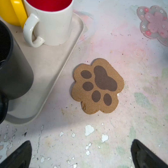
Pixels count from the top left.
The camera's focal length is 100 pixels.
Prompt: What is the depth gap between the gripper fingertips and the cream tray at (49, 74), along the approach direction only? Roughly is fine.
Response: 137 mm.

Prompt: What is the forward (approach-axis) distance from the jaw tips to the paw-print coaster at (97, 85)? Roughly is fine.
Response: 141 mm.

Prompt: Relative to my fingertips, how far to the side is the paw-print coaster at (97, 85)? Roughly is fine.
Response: Right 37 mm.

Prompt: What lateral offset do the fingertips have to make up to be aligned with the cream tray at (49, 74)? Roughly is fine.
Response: Left 68 mm.

